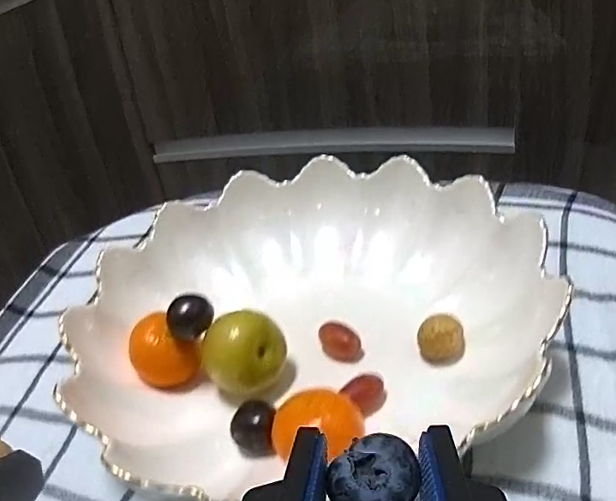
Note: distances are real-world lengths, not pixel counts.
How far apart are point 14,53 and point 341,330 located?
0.878m

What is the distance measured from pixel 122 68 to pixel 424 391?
74.3cm

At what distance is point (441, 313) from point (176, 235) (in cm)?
19.7

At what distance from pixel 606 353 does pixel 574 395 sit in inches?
1.61

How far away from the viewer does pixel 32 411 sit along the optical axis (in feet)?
1.054

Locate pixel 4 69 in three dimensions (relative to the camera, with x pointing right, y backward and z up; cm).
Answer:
(-58.9, -85.3, 35.4)

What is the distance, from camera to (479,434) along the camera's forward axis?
7.57 inches

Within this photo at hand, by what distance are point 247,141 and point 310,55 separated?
6.96 inches

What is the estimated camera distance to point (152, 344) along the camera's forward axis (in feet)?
0.978

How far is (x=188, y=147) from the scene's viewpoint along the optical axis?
85.3 cm

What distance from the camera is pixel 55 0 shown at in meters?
0.747

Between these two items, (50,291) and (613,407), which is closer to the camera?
(613,407)

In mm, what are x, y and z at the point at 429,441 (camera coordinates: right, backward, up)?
(26, -107, -41)

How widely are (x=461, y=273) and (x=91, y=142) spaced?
0.790 m

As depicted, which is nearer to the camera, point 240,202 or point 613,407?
point 613,407

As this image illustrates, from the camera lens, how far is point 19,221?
40.34 inches

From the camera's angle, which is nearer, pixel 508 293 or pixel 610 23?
pixel 508 293

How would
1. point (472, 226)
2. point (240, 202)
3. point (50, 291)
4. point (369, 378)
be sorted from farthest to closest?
point (50, 291) → point (240, 202) → point (472, 226) → point (369, 378)

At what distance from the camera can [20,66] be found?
841mm

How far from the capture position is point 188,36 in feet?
2.431

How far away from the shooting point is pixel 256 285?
15.16 inches

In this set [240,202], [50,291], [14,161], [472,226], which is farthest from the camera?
[14,161]

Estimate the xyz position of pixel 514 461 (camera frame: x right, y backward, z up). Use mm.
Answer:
(101, -232, -104)
